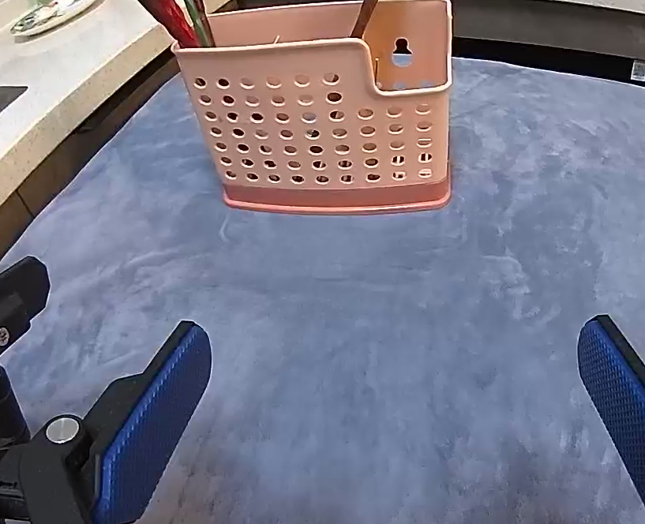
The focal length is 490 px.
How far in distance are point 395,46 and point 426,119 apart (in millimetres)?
64

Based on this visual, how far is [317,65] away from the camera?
0.28 meters

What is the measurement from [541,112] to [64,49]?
2.119ft

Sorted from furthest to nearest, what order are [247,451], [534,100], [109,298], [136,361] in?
[534,100]
[109,298]
[136,361]
[247,451]

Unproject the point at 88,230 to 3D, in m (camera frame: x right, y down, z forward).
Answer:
(-0.214, -0.022, 0.409)

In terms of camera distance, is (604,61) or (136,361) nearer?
(136,361)

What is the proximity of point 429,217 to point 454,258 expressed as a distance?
1.72 inches

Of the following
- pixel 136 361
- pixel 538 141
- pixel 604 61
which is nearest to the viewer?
pixel 136 361

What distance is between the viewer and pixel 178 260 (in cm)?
37.0

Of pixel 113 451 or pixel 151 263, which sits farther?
pixel 151 263

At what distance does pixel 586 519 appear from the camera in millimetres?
205

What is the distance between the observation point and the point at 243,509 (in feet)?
0.81

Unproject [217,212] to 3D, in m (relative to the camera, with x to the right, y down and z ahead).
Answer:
(-0.087, -0.039, 0.398)

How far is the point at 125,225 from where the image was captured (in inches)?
16.00

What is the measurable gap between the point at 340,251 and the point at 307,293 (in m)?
0.04

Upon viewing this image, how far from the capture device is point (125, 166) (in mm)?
465

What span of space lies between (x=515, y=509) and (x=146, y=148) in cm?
45.4

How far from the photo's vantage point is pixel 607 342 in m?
0.10

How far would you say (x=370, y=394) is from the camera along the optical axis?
279mm

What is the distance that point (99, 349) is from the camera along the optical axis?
327 millimetres

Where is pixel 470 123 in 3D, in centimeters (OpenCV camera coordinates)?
(13.6, -12.7, 42.5)

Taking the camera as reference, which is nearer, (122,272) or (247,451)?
(247,451)

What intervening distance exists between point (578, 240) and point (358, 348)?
0.577ft
